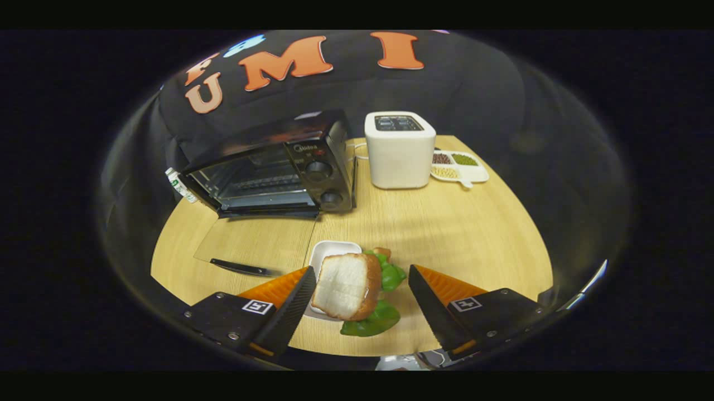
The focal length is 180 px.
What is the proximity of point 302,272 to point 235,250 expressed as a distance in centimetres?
27.8

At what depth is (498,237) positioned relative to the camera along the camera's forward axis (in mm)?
244

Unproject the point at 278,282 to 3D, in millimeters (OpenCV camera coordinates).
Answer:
(-60, 62, 112)

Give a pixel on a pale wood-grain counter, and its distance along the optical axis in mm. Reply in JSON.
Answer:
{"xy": [446, 223], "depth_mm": 281}

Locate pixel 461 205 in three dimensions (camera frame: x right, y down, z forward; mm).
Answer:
(182, -6, 301)

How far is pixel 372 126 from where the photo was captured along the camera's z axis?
29.1 cm

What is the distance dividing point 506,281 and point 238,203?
55.9 centimetres

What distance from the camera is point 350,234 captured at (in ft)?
0.97

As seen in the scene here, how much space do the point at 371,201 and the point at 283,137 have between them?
19.9 cm

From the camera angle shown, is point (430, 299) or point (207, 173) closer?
point (430, 299)

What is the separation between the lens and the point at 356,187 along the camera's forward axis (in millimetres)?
369

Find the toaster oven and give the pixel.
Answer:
(273, 167)

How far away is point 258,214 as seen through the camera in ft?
1.11

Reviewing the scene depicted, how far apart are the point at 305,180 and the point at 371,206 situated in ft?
0.43

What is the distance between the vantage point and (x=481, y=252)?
0.23 m

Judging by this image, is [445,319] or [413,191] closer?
[445,319]

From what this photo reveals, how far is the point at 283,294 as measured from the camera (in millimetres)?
96

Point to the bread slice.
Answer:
(347,287)

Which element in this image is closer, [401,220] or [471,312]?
[471,312]

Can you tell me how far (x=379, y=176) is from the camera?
1.095ft
